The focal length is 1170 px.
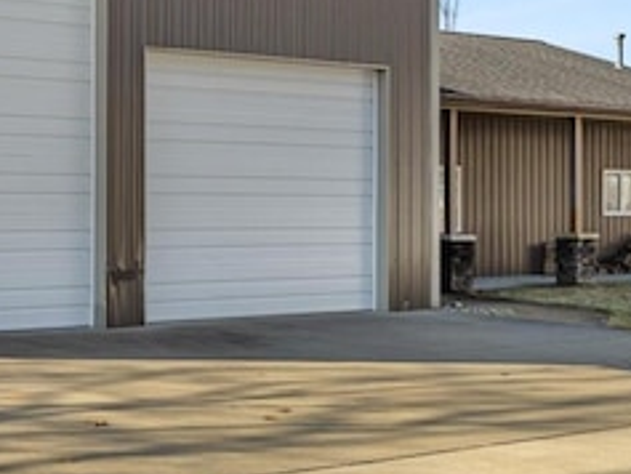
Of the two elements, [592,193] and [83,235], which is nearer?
[83,235]

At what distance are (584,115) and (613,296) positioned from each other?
390cm

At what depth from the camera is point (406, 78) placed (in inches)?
592

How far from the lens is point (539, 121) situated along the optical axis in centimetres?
2200

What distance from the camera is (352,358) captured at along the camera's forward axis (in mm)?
10834

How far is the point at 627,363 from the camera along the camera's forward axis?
36.8ft

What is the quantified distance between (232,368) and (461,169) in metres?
11.3

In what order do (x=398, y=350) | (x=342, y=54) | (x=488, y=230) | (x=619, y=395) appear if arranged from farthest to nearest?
1. (x=488, y=230)
2. (x=342, y=54)
3. (x=398, y=350)
4. (x=619, y=395)

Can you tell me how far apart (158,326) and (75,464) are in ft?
20.5

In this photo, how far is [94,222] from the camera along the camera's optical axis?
39.3 feet

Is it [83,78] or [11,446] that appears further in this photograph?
[83,78]

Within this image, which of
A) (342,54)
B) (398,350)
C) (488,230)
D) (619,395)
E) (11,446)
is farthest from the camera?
(488,230)

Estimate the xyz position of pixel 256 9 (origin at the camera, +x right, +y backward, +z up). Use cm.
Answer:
(-67, -1330, 260)

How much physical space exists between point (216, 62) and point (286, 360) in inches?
160

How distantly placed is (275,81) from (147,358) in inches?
182

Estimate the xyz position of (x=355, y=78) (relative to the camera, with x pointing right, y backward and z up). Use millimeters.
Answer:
(483, -14656, 1970)

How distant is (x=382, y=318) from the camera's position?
46.7 ft

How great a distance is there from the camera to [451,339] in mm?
12480

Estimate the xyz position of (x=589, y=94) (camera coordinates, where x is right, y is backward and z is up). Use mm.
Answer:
(4839, -21784, 2575)

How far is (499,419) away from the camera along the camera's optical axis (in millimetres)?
8108

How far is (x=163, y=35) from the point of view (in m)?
12.4

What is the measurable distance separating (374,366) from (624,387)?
6.59ft
